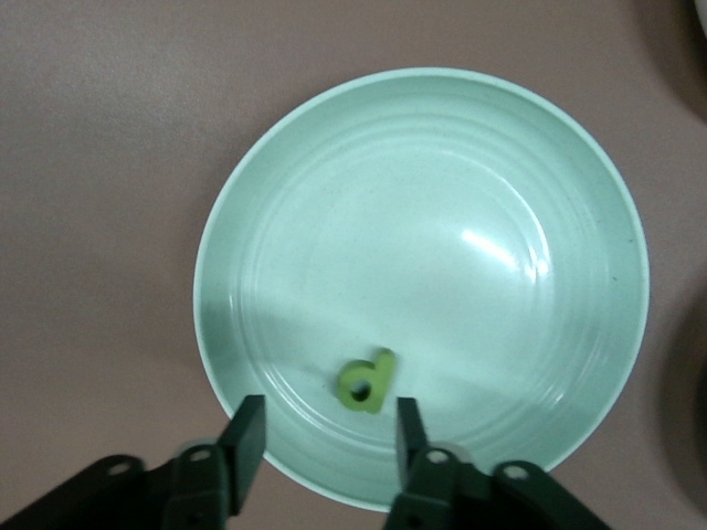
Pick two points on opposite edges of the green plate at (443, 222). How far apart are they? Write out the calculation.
Physical span ≈ 19.4 cm
Edge pixels: (197, 338), (642, 227)
Apparent span = √((642 - 197)² + (338 - 227)²) = 459 px
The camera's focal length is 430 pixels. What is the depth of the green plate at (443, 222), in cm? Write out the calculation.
Depth = focal length × physical span / apparent span = 430 × 19.4 / 459 = 18.2 cm
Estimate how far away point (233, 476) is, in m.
0.121
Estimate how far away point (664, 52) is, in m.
0.195
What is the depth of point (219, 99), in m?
0.193
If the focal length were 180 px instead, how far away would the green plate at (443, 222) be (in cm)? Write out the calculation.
Depth = focal length × physical span / apparent span = 180 × 19.4 / 459 = 7.6 cm
